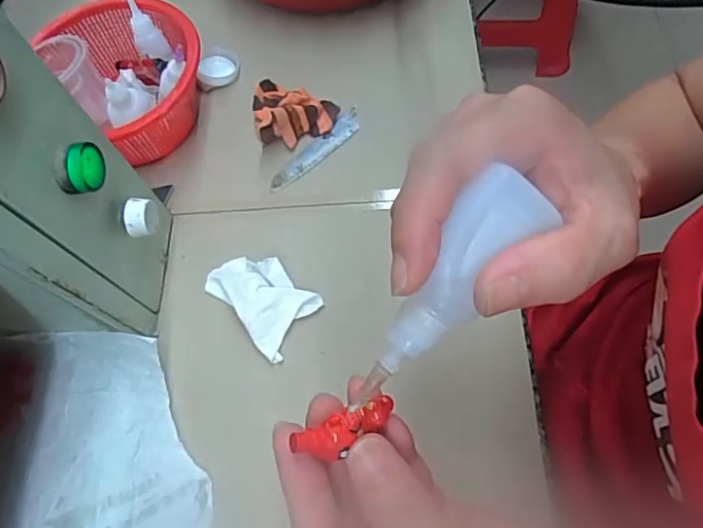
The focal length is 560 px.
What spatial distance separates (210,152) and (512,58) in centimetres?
101.5

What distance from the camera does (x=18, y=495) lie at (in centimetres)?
36.9

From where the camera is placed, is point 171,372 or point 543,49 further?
point 543,49

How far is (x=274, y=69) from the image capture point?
51.2cm

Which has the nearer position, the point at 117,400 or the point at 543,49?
the point at 117,400

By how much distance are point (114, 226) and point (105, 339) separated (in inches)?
3.10

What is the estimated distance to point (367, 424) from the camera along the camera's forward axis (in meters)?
0.197

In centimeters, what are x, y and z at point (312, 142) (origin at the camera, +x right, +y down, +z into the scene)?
(-3.4, -10.4, 47.4)

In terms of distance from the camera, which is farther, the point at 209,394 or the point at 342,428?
the point at 209,394

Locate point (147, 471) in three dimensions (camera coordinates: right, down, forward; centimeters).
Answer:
(-13.2, 13.3, 37.1)

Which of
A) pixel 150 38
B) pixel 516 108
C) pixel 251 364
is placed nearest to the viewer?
pixel 516 108

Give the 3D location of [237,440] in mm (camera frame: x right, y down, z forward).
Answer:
(-79, 121, 395)

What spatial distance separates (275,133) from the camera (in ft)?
1.538

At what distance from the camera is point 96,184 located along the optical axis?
314 mm

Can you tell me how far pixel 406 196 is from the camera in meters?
0.172

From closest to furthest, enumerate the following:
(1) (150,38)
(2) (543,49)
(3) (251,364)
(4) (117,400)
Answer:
1. (4) (117,400)
2. (3) (251,364)
3. (1) (150,38)
4. (2) (543,49)

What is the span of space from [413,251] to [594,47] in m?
1.352

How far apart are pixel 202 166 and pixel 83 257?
0.174 m

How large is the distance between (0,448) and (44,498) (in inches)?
1.99

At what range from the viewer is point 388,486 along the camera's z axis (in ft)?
0.620

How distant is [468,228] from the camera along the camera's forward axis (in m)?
0.173

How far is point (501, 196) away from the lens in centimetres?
17.1

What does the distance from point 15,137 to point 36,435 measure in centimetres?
21.6
